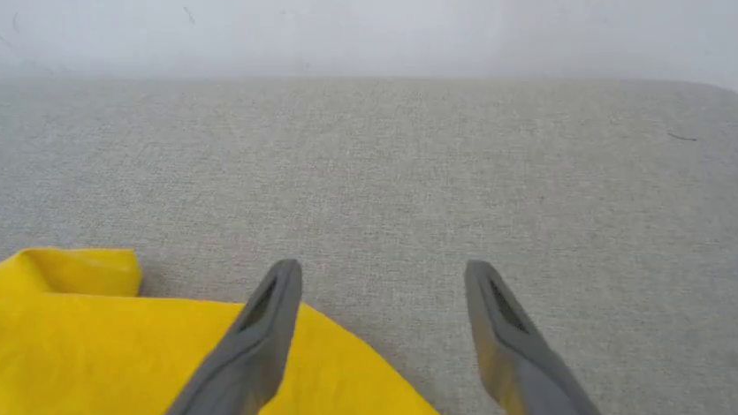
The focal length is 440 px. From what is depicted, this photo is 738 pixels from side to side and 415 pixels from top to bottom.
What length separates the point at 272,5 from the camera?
462 millimetres

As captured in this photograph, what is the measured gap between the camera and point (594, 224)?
0.864 ft

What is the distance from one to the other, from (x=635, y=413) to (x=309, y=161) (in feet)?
0.788

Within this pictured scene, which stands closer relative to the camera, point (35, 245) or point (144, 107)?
point (35, 245)

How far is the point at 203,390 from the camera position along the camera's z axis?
72mm

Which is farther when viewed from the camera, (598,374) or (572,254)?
(572,254)

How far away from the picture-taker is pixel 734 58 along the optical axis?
435 millimetres

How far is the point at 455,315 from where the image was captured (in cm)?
22.8

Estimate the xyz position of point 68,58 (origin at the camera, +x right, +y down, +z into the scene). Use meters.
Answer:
(-0.381, -0.189, 0.560)

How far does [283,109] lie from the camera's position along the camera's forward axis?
35.8 cm

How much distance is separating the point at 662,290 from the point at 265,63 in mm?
459

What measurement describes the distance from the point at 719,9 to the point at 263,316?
0.516m

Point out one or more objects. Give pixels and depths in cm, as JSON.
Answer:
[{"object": "garment", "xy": [43, 395], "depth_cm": 16.1}]

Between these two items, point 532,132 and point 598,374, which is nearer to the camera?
point 598,374

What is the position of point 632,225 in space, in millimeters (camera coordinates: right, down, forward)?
(163, 11, 263)

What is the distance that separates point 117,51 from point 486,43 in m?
0.437

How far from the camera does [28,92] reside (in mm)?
416

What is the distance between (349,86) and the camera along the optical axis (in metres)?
0.384
